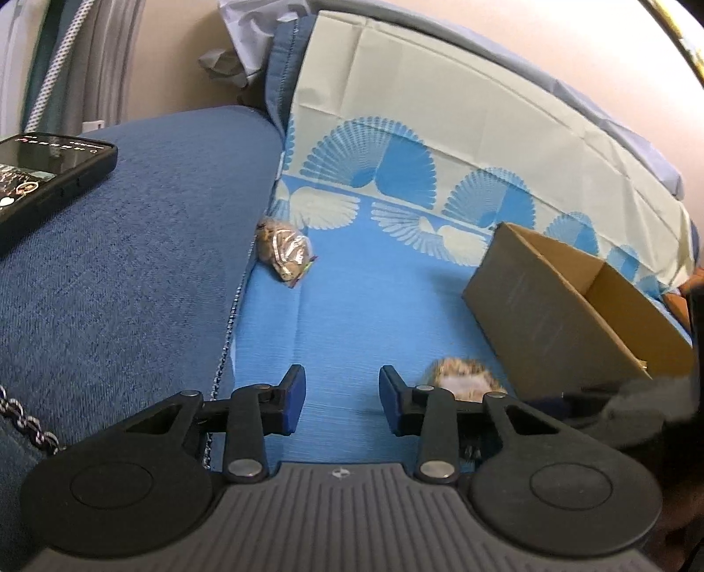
Q: i need the depth for the point at (379,342)
[centimetres] Just the number.
A: 33.2
Q: Need the farther of the point at (609,196) and the point at (250,401) from the camera.
A: point at (609,196)
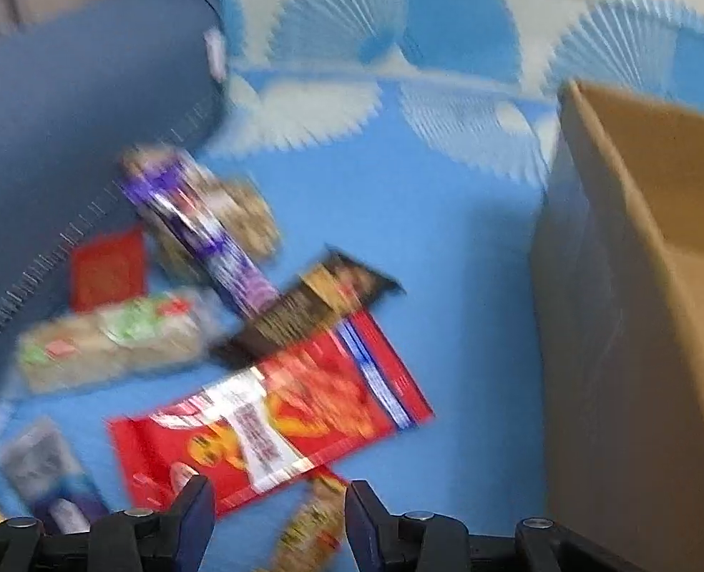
Q: i need the depth for the point at (320,546)
[centimetres] Just the number.
A: 19.1
Q: Need the farther of the point at (446,258) and the point at (214,267) from the camera.
A: point at (446,258)
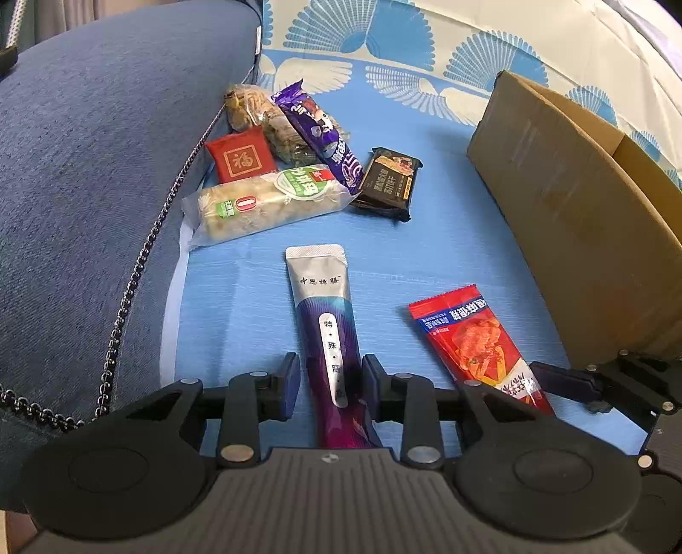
Q: i need the depth for the point at (137,376)
[centimetres] Just the number.
A: 13.3
Q: Need the farther of the point at (512,148) and the point at (86,152) from the camera.
A: point at (512,148)
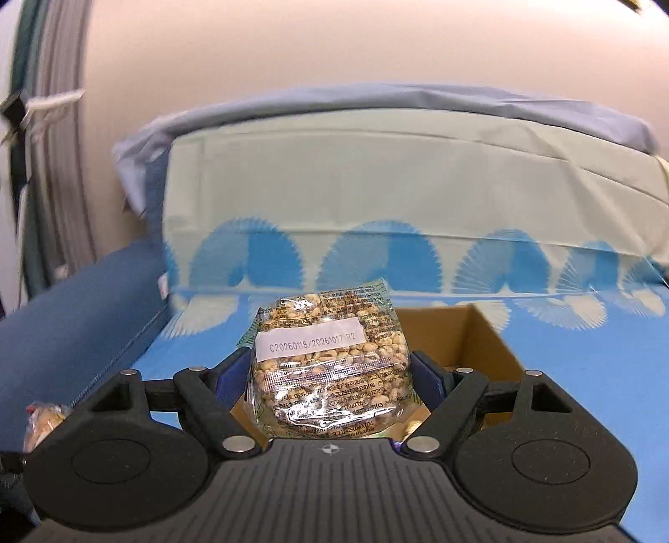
Q: i need the depth for the point at (540,242)
[centimetres] Just the number.
A: 62.7
Q: Need the farther of the point at (185,326) and the point at (279,472) from the camera.
A: point at (185,326)
